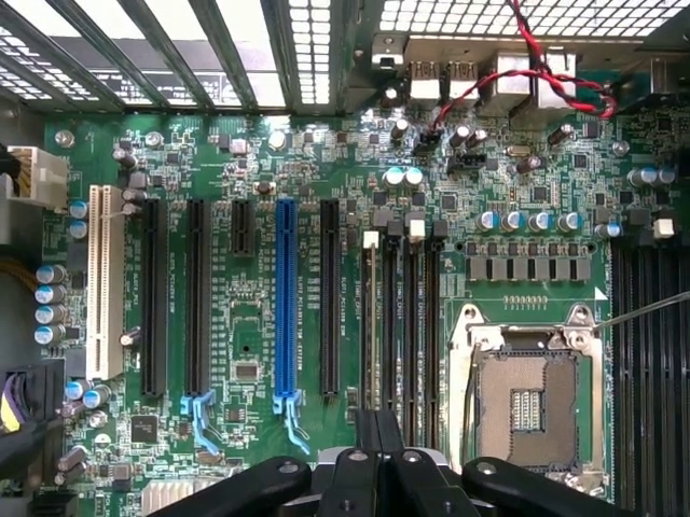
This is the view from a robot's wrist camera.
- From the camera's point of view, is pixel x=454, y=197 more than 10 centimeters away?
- Yes.
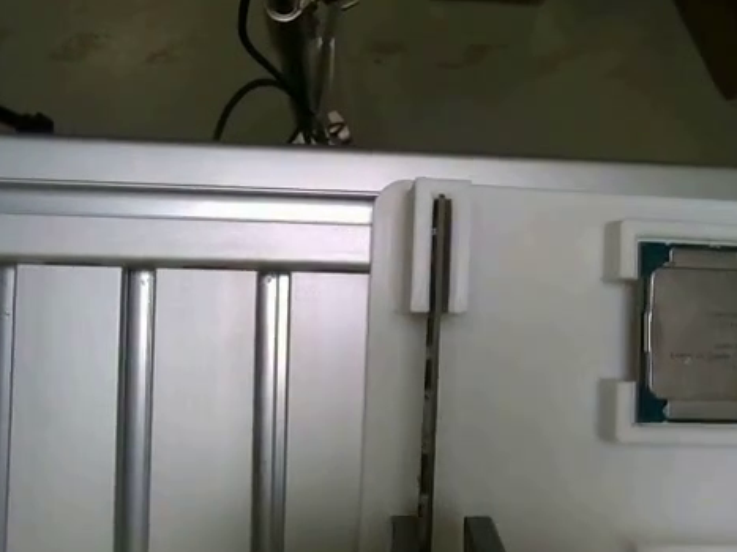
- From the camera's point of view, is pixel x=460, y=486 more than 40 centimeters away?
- No.
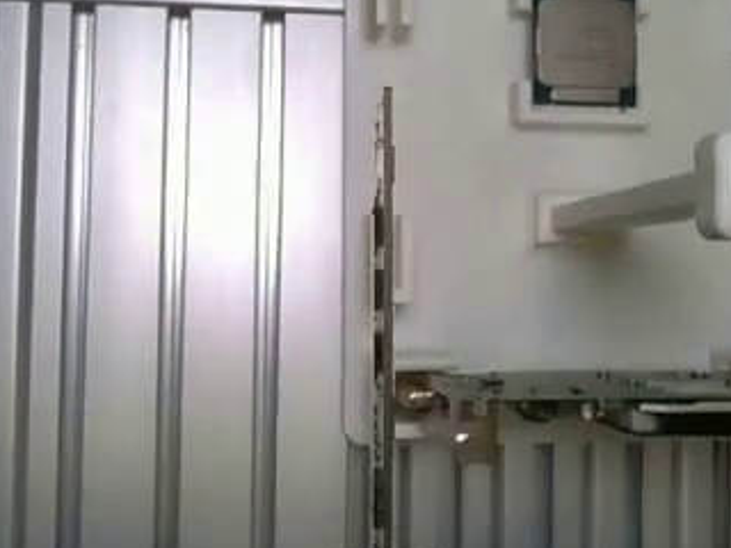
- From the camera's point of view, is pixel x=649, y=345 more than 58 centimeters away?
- No.
